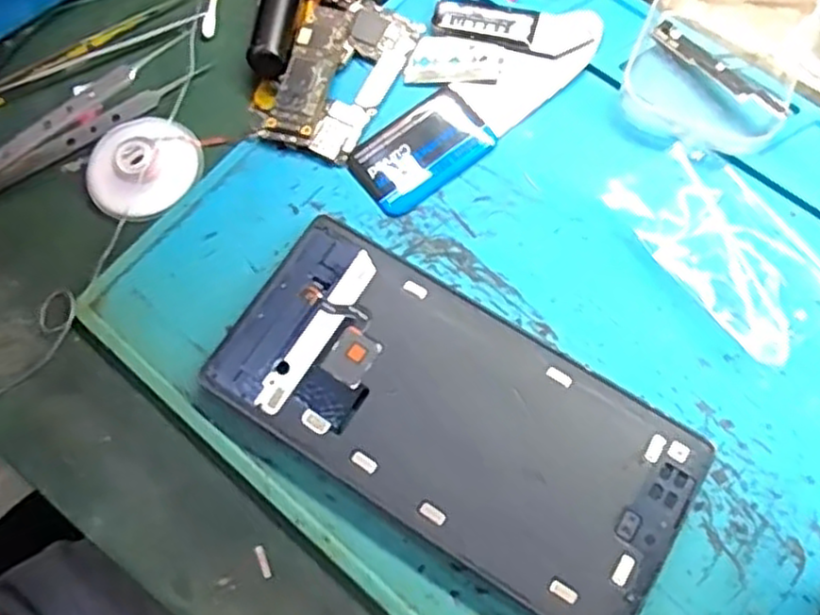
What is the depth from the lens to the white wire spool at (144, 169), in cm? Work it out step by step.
Edge pixels: (85, 169), (204, 169)
Real size across the view ≈ 4.7 cm
Size in pixels = 204 − 85 = 119 px
Focal length ≈ 730 px
Distance from the camera = focal length × real size / size in pixels = 730 × 4.7 / 119 = 28.8 cm
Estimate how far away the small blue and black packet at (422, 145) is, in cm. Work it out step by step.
Edge pixels: (367, 192), (476, 113)
Real size across the view ≈ 5.3 cm
Size in pixels = √((476 − 367)² + (192 − 113)²) = 135 px
Distance from the camera = focal length × real size / size in pixels = 730 × 5.3 / 135 = 28.7 cm
